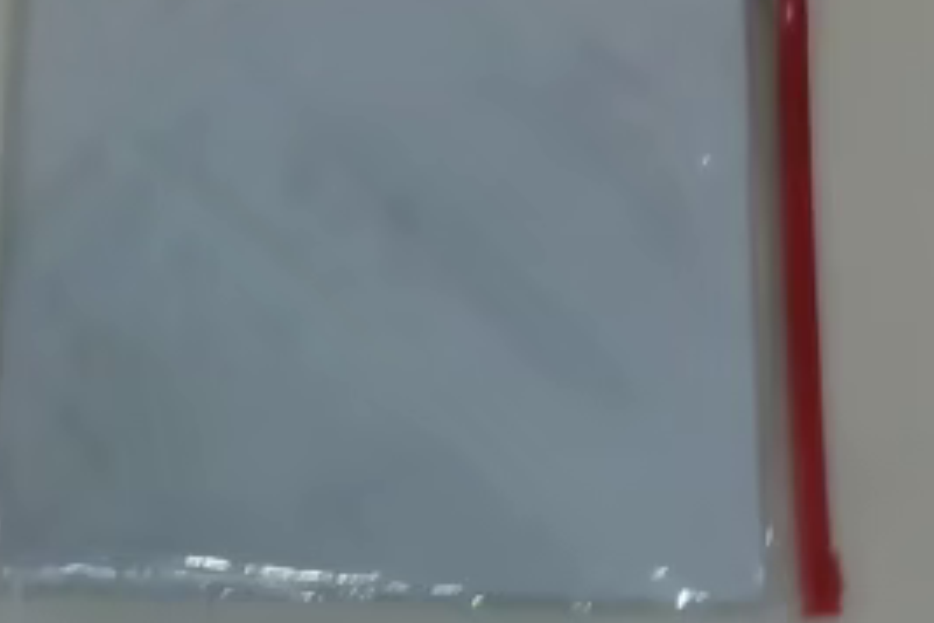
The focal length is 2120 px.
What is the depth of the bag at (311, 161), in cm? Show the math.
Real span ≈ 23.3 cm
Endpoints: (5, 161), (806, 161)
Span in the image = 806 - 5 = 801 px
Distance = focal length × real span / span in the image = 2120 × 23.3 / 801 = 61.7 cm
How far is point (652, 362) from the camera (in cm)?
60.1
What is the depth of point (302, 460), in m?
0.595
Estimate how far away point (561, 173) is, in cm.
62.0
